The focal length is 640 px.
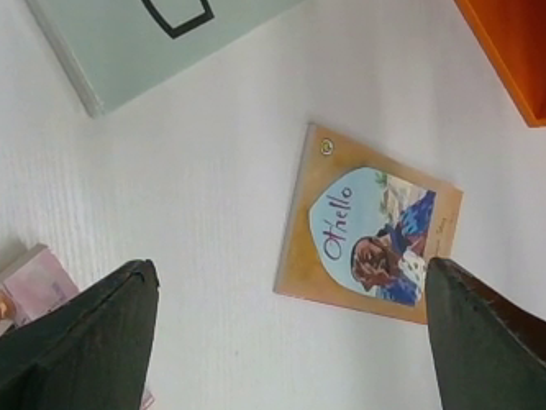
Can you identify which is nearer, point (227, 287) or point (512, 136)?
point (227, 287)

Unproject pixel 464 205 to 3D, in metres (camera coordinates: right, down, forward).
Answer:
(0.187, 0.001, 0.621)

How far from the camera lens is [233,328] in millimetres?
446

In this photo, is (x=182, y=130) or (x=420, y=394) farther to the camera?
(x=420, y=394)

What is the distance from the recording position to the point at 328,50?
49.8cm

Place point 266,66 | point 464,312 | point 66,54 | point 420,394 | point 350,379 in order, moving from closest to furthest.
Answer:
point 464,312 → point 66,54 → point 266,66 → point 350,379 → point 420,394

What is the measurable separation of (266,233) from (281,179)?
0.041m

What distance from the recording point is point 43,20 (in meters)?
0.348

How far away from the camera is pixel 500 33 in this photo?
0.640 m

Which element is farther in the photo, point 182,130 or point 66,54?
point 182,130

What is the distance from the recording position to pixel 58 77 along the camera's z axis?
0.362 m

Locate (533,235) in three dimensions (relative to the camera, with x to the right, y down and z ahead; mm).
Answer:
(291, 34, 709)

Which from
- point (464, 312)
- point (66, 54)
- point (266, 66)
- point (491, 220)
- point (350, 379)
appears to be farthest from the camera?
point (491, 220)

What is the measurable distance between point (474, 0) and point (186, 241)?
15.13 inches

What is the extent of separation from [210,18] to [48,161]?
0.446 ft

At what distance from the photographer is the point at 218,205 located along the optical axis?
17.13 inches

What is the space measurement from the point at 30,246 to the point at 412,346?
0.353 meters

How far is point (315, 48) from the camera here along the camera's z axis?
0.489 m

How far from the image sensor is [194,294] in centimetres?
42.5

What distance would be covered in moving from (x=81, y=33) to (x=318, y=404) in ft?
1.059

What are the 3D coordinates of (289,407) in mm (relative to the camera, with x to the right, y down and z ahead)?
(12, 152, 482)

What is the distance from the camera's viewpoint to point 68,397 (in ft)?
0.308

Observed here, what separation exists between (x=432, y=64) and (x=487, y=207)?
0.163 m
